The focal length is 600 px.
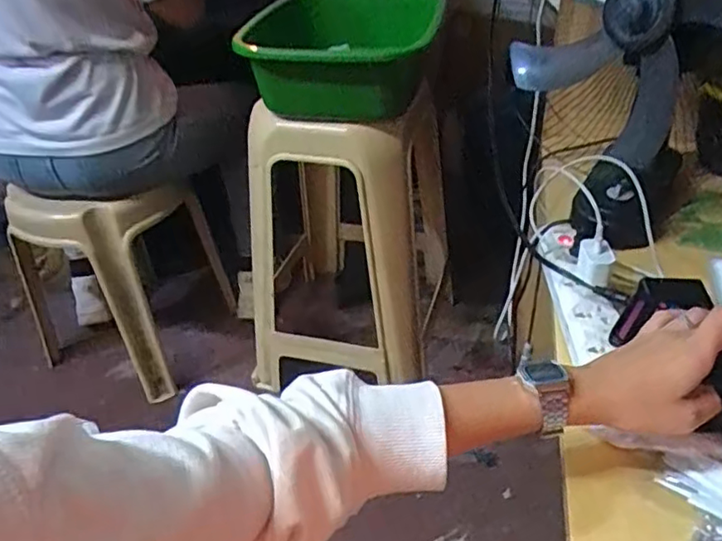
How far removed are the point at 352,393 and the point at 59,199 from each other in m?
0.93

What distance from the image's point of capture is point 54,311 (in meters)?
1.51

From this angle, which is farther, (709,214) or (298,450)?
(709,214)

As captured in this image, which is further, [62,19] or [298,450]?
[62,19]

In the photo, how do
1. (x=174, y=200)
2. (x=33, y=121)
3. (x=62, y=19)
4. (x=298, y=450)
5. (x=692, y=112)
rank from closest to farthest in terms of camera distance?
(x=298, y=450)
(x=692, y=112)
(x=62, y=19)
(x=33, y=121)
(x=174, y=200)

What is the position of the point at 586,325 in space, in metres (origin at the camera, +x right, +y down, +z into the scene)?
(0.215, 0.052, 0.566)

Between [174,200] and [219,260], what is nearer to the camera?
[174,200]

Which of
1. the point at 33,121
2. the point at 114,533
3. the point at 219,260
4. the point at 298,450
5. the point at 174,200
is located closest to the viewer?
the point at 114,533

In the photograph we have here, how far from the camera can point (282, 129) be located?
0.94m

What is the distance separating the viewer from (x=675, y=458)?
46.3 centimetres

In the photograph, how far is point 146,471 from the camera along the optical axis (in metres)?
0.27

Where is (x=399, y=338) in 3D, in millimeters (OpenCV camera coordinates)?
(74, 131, 1159)

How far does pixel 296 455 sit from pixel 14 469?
14.9 cm

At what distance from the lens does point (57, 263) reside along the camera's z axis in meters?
1.58

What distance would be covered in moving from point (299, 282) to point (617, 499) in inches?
47.46

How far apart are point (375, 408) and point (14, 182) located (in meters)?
1.00

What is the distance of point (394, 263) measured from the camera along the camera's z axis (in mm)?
1088

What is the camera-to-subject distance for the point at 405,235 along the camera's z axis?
1052 mm

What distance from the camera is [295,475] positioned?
0.32 metres

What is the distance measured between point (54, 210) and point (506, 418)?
97.7 centimetres

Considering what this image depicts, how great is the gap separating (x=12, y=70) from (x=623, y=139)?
87.8 centimetres

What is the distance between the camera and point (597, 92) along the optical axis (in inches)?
34.57

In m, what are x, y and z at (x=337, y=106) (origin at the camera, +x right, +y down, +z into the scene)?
(-0.037, -0.261, 0.948)
